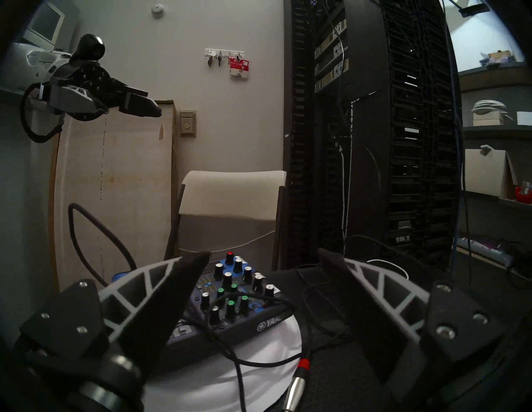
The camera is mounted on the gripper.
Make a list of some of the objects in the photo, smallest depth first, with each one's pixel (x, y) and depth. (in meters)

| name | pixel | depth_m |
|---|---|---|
| black audio cable | [302, 372] | 0.179 |
| black audio mixer | [236, 321] | 0.200 |
| black server rack | [381, 143] | 0.443 |
| white folding chair | [218, 213] | 0.873 |
| large cardboard box | [116, 165] | 0.877 |
| beige wall switch | [187, 118] | 1.028 |

